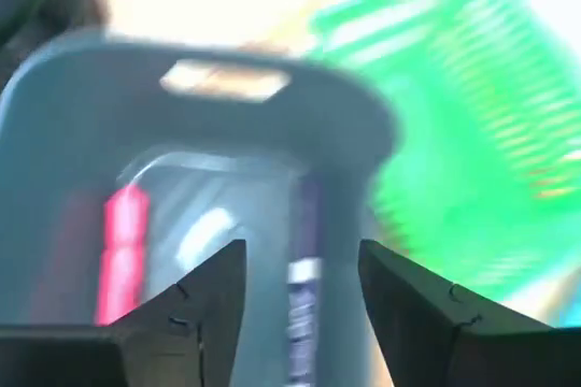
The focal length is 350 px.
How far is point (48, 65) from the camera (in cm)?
14.4
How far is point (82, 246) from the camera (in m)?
0.179
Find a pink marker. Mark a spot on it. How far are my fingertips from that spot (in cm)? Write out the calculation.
Where the fingertips would meet: pixel (305, 258), depth ≈ 11.0 cm
Pink marker: pixel (124, 247), depth ≈ 17.8 cm
Forward = object depth - fingertip depth = 17.8 - 11.0 = 6.8 cm
Right of the fingertips ≈ -8.6 cm
Down from the fingertips ≈ 0.7 cm
Total distance = √(forward² + right² + down²) = √(6.8² + (-8.6)² + 0.7²) = 11.0 cm
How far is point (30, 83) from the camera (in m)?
0.141
